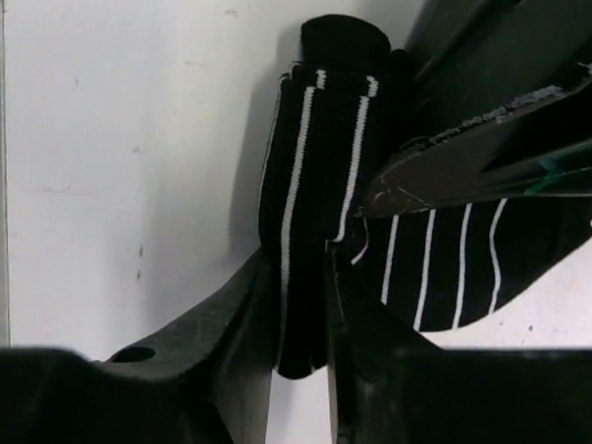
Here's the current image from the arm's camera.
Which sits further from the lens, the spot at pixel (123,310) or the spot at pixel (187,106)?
The spot at pixel (123,310)
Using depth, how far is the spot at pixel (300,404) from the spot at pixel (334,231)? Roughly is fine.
Roughly 8 cm
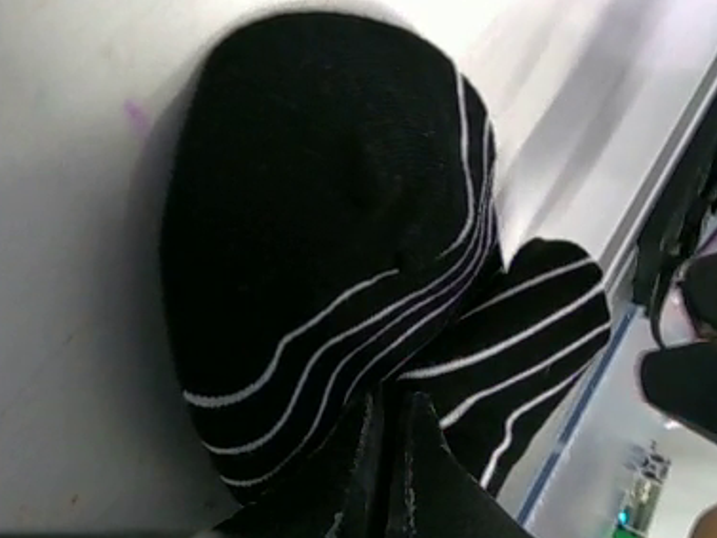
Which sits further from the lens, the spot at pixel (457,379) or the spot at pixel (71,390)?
The spot at pixel (457,379)
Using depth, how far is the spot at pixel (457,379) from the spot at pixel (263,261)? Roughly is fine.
Roughly 6 cm
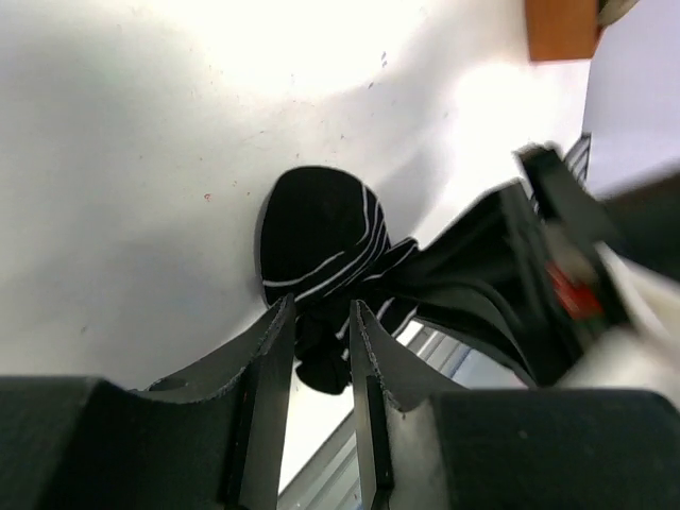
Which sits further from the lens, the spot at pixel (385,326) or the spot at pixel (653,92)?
The spot at pixel (653,92)
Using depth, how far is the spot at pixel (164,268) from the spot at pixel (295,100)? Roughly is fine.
Roughly 8 cm
